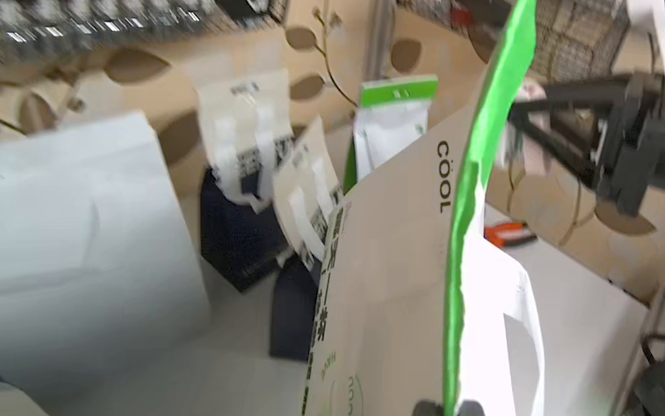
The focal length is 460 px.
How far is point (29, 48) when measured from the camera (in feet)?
1.52

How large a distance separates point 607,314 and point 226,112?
639mm

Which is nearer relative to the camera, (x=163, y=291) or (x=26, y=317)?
(x=26, y=317)

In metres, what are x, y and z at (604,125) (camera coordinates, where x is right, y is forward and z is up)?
(0.184, 0.274, 0.052)

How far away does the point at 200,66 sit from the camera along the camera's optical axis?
771 mm

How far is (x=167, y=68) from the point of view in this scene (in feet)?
2.42

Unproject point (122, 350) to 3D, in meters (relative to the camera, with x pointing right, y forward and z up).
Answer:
(-0.224, 0.611, -0.148)

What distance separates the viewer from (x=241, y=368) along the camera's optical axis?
2.026 ft

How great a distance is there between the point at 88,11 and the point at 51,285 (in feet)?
0.85

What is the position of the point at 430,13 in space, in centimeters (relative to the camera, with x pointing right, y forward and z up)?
(16.1, 71.2, 29.8)

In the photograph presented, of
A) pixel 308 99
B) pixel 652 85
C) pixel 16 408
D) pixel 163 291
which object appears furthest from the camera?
pixel 308 99

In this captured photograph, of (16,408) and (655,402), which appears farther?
(655,402)

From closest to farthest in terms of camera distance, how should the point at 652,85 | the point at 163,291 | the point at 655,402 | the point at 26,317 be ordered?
the point at 652,85 → the point at 655,402 → the point at 26,317 → the point at 163,291

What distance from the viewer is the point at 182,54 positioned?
74.2cm

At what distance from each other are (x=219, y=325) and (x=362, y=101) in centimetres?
33.2

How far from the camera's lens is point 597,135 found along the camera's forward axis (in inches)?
10.96

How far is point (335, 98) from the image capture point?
1020 mm

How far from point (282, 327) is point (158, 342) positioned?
147mm

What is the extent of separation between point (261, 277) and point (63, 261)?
0.753 ft

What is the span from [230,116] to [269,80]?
0.211 ft

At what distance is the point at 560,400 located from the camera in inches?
22.81

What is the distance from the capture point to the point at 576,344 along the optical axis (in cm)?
63.9

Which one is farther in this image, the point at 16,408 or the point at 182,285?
the point at 182,285
